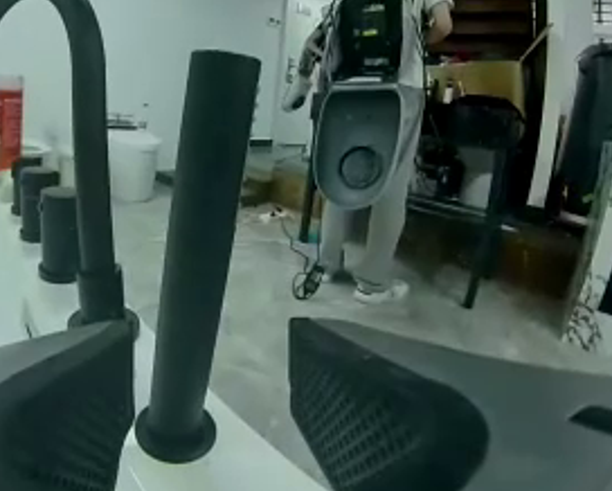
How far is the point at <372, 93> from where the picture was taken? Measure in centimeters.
About 153 cm.

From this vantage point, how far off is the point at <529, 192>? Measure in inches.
About 105 in.

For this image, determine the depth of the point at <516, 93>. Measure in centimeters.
About 218 cm.

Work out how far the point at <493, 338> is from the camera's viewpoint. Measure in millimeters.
About 1823 mm.

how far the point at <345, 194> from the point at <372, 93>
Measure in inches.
About 20 in.

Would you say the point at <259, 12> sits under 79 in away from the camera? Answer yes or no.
No.

